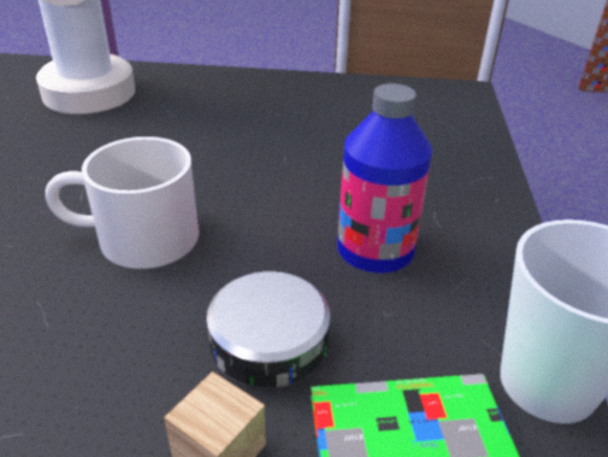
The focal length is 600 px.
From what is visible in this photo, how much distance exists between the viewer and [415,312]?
0.460 meters

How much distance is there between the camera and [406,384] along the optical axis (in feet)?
1.294

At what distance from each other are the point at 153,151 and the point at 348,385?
0.266m

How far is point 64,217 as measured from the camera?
502mm

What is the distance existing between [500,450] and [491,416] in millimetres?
23

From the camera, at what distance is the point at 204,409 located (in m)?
0.340

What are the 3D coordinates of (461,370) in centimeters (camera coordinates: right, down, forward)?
(11.0, 9.9, 41.6)

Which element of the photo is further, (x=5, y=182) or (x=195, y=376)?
(x=5, y=182)

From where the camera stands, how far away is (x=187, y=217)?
493 mm

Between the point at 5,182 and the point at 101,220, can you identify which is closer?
the point at 101,220

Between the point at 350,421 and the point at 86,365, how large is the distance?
0.613ft

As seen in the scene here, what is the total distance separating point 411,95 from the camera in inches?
16.87

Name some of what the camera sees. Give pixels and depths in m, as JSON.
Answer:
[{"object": "cube", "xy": [216, 432], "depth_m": 0.328}, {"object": "bottle", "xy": [383, 183], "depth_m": 0.441}, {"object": "cup", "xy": [571, 343], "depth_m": 0.331}, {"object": "mug", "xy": [135, 215], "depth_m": 0.460}]

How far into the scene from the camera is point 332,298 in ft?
1.543

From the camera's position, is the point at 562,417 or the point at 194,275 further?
the point at 194,275

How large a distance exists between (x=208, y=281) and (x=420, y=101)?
0.404 m

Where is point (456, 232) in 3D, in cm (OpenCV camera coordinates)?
(13.9, 0.3, 54.1)

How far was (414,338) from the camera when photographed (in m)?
0.439
